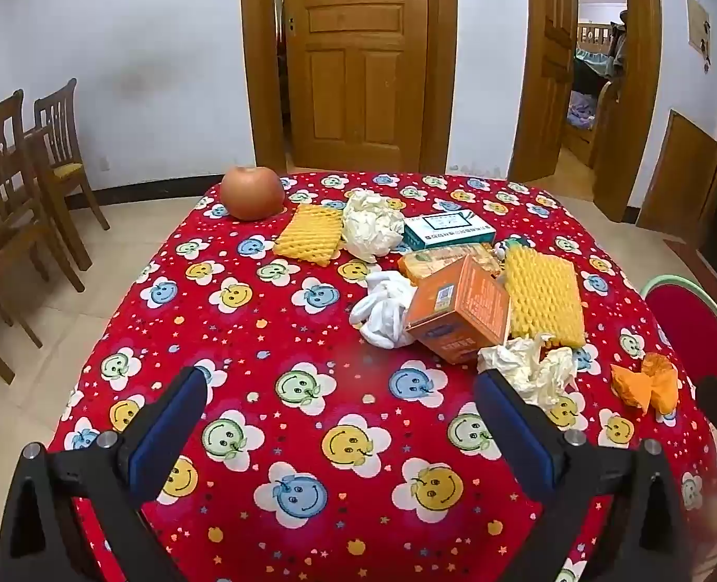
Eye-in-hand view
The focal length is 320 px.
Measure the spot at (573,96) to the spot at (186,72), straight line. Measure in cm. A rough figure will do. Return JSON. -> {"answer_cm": 421}
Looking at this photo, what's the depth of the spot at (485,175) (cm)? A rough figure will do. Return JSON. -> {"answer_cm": 152}
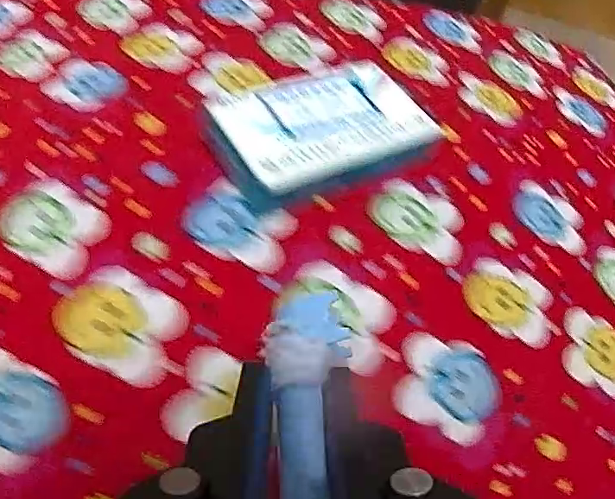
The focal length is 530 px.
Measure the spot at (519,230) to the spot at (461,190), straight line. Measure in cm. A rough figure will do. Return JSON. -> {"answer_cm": 3}
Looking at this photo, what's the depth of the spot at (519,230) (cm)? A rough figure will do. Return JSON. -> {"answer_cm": 22}
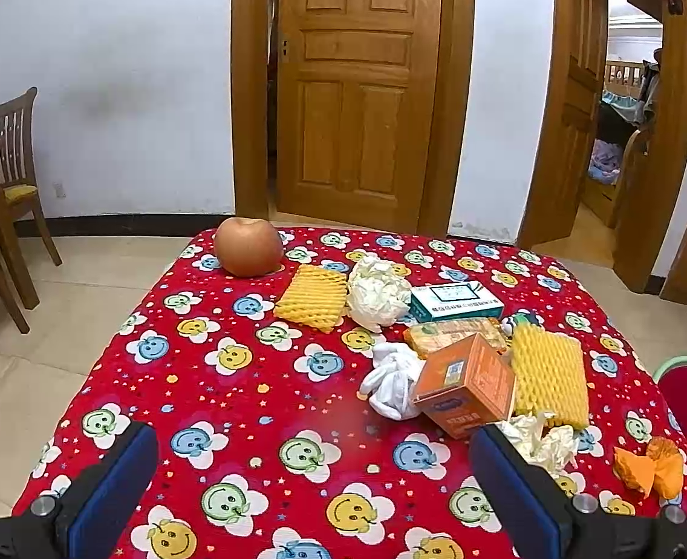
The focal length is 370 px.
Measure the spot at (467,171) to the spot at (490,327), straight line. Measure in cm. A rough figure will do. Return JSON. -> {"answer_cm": 135}
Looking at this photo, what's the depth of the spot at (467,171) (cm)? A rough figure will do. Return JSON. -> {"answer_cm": 151}
